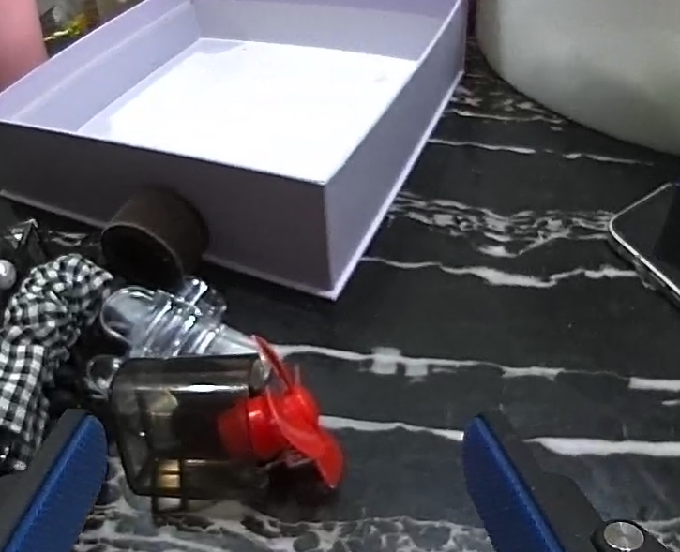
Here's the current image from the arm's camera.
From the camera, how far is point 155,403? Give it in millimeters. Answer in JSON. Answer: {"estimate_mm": 162}
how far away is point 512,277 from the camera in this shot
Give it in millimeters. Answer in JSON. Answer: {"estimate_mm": 245}
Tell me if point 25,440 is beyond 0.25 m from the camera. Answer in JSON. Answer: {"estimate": false}
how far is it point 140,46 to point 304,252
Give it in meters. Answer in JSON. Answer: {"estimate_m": 0.255}
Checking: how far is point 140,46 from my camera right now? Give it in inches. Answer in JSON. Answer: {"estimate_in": 14.9}
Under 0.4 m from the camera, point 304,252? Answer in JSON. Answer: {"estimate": true}
